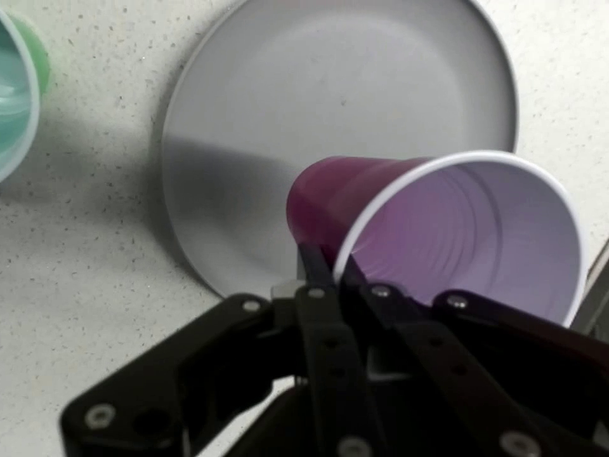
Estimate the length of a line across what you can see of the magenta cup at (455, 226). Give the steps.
True size: about 13.2 cm
Endpoints: (288, 199), (583, 247)
Apparent size = sqrt((583 - 288)^2 + (247 - 199)^2) = 299 px
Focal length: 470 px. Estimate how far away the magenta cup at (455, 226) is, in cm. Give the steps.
Distance = focal length * true size / apparent size = 470 * 13.2 / 299 = 20.7 cm
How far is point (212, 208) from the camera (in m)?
0.329
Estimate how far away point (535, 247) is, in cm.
17.5
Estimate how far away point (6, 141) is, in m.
0.237
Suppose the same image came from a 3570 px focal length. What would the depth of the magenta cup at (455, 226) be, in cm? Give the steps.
Distance = focal length * true size / apparent size = 3570 * 13.2 / 299 = 157.6 cm
